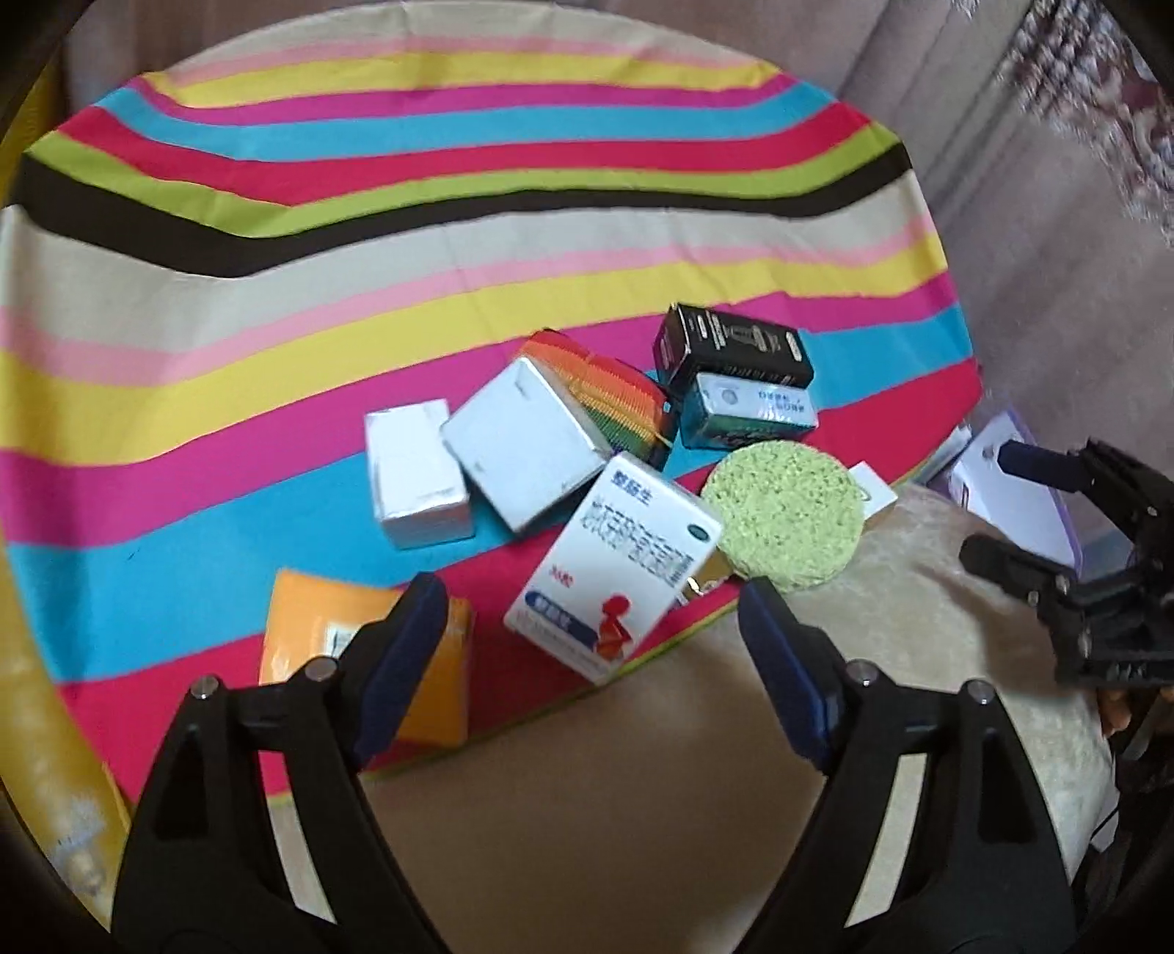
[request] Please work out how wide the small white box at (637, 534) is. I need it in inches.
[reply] 1.6 inches
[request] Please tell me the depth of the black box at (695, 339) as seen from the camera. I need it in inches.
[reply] 8.5 inches
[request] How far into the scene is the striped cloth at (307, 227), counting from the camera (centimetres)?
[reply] 25.5 centimetres
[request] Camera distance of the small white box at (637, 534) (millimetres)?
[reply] 132 millimetres
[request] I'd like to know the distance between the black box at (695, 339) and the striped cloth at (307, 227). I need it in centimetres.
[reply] 28.9 centimetres
